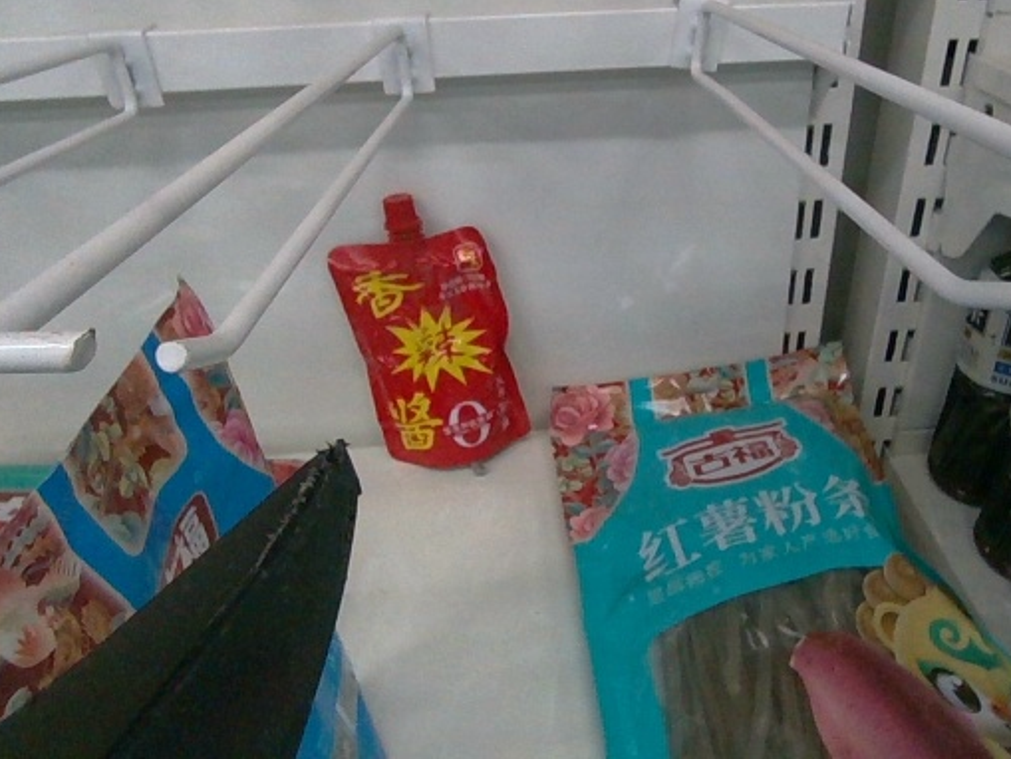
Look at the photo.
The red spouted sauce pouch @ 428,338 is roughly 91 mm across.
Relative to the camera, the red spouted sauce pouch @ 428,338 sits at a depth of 483 mm.
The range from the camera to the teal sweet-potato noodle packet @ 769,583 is 374 mm.
